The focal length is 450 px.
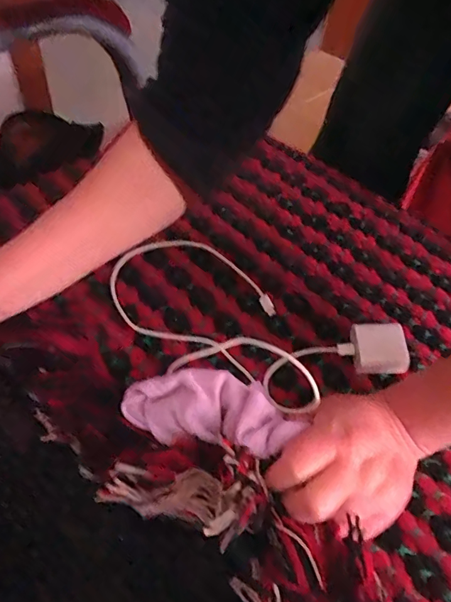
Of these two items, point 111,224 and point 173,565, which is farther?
point 111,224

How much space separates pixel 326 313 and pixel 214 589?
25.7 centimetres

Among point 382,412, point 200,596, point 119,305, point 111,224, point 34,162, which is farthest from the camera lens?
point 34,162

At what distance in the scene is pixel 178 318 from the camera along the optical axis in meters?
0.436

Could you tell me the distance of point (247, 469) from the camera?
0.309m

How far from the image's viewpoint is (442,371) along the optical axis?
33.2 centimetres

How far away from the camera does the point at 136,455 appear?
0.345m

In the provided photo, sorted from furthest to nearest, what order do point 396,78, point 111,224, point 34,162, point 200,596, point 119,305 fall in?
point 34,162, point 396,78, point 119,305, point 111,224, point 200,596

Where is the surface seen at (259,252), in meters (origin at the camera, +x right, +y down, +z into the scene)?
(0.038, -0.054, 0.494)

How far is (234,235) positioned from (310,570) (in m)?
0.334

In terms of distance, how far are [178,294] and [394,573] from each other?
0.292 m

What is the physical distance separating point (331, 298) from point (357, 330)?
0.211 ft

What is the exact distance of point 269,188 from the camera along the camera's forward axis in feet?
1.775

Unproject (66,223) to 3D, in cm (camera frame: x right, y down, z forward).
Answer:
(-13.1, -6.4, 36.9)

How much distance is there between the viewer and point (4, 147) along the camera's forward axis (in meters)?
0.726

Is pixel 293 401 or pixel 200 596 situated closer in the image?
pixel 200 596

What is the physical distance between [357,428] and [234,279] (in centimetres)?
20.8

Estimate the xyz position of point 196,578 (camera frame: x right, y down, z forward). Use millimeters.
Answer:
(-21, 195, 315)

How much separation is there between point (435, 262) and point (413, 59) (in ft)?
0.729

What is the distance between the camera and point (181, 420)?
34.0 cm

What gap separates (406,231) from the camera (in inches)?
19.82

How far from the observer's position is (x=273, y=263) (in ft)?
1.596

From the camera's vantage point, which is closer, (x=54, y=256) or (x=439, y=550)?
(x=439, y=550)
